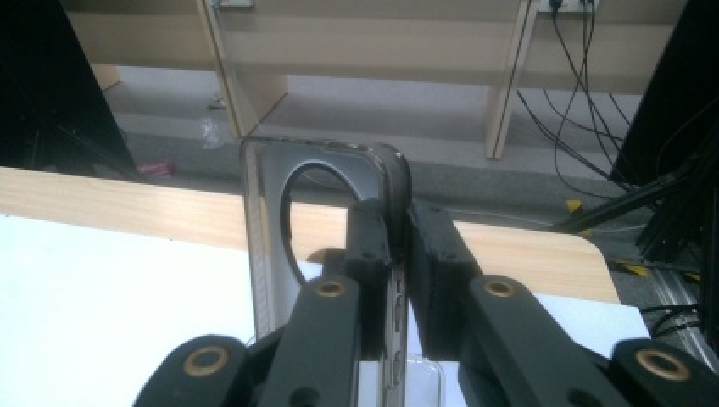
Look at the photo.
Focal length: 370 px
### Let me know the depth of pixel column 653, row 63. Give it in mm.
Roughly 1215 mm.

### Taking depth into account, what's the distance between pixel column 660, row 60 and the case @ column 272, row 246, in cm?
Estimated: 123.2 cm.

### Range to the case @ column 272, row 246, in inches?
Approximately 5.7 in.

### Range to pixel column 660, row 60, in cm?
Approximately 96.6 cm.

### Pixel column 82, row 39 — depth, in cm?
About 163.7 cm from the camera.

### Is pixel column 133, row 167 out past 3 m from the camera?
Nope

